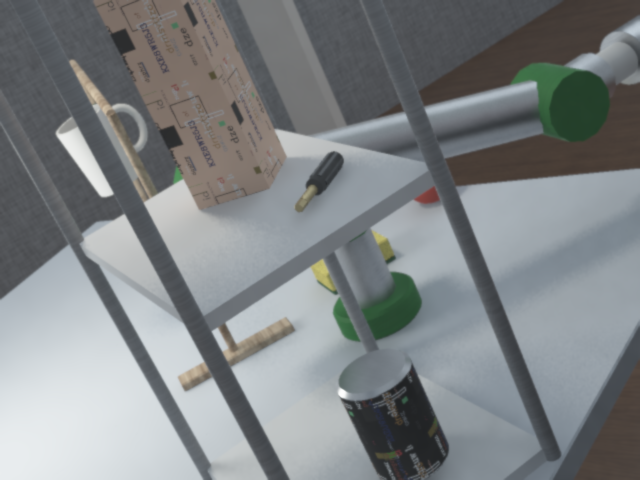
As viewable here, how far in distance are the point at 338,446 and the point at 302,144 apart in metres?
0.311

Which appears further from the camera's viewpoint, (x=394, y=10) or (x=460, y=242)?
(x=394, y=10)

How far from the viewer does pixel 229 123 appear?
96.4cm

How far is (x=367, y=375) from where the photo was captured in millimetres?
1002

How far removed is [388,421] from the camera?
98.6 centimetres

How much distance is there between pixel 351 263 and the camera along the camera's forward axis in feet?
4.218

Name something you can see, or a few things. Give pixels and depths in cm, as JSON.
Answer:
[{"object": "screwdriver", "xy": [320, 178], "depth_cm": 92.0}]

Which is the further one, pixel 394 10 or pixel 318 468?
pixel 394 10

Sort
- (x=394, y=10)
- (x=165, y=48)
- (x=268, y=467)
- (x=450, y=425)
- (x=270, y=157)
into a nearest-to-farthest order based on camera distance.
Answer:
(x=268, y=467) < (x=165, y=48) < (x=270, y=157) < (x=450, y=425) < (x=394, y=10)

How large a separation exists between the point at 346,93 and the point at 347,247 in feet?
10.171

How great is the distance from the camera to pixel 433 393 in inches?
44.74

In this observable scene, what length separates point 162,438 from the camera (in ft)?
4.298

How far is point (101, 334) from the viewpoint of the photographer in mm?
1657

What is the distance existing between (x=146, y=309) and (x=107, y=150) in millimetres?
950

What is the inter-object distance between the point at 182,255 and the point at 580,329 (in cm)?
45.7

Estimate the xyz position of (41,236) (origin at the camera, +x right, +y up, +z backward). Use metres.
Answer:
(-0.972, 0.012, -3.836)

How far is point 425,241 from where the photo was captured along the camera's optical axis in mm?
1487

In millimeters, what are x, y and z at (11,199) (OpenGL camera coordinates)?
(-1056, 139, -3764)
